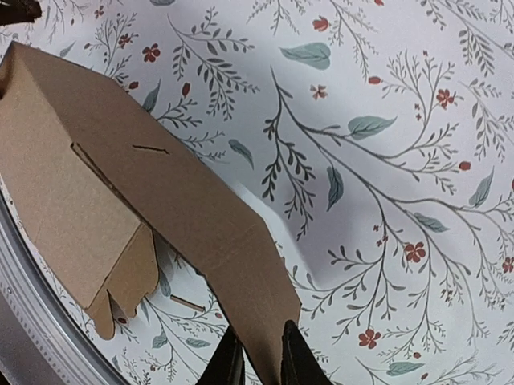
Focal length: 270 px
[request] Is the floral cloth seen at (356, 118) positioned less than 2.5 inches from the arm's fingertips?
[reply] no
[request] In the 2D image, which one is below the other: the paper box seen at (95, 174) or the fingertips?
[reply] the fingertips
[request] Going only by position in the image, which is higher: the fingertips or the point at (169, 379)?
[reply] the fingertips
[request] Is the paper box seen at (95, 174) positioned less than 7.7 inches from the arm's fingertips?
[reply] yes
